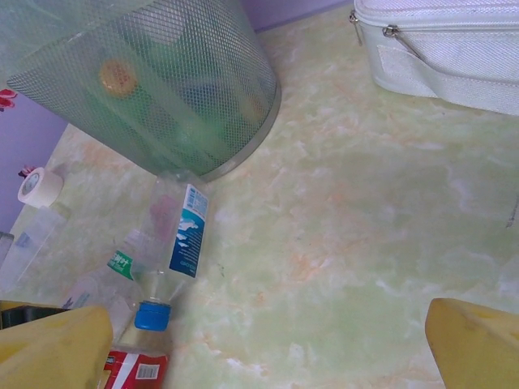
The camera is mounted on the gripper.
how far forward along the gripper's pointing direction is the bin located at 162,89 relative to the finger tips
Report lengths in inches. About 8 in, forward only.
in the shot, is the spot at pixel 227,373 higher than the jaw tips No.
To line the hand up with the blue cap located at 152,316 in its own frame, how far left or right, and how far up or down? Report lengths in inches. The sideways and vertical offset from the gripper's axis to the blue cap located at 152,316 is 4 in to the left and 6 in down.
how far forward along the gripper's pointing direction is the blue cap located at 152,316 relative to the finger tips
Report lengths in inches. About 6 in, forward only.
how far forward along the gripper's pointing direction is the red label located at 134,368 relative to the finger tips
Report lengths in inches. About 4 in, forward only.
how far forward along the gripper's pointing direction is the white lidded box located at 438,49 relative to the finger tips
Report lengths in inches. About 8 in, forward only.
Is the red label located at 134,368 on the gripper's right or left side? For the red label located at 134,368, it's left.
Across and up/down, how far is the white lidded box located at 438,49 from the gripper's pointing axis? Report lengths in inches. Move 5 in to the right and 3 in up.
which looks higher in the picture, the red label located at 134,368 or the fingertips The fingertips are higher in the picture.
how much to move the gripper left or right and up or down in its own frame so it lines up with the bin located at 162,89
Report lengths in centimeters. The alignment correction needed for the bin located at 162,89 in the gripper frame is 9 cm to the left and 4 cm up.
